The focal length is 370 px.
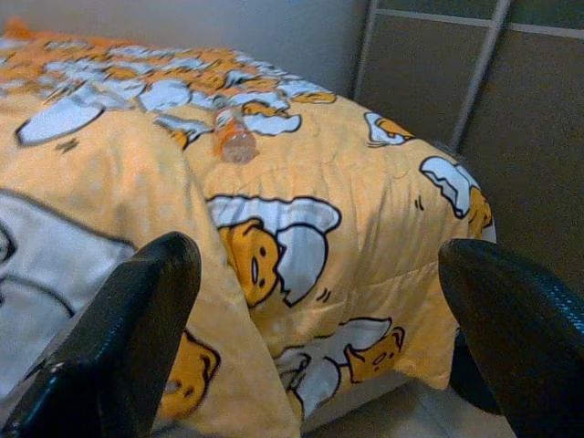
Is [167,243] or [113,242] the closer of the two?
[167,243]

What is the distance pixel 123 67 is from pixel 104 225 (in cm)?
78.3

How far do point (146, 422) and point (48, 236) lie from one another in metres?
0.360

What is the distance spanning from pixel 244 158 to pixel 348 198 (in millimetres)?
164

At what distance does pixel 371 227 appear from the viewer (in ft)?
1.725

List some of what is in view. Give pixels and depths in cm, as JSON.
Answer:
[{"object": "bottle", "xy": [235, 138], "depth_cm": 55.1}]

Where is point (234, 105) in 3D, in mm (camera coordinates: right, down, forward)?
(-112, -215, 728)

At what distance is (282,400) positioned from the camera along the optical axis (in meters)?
0.418

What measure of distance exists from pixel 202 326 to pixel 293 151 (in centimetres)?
31.3

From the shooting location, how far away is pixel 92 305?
65 millimetres

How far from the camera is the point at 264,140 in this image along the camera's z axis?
1.990 feet

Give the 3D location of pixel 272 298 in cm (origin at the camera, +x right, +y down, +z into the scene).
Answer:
(-2.3, 10.5, 45.9)

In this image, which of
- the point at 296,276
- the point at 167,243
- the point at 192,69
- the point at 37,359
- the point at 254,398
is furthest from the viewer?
the point at 192,69

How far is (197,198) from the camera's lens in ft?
1.322

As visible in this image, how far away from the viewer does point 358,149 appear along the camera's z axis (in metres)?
0.633

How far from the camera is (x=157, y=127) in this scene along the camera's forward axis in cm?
45.8

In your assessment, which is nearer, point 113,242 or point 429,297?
point 113,242

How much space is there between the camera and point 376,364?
0.659m
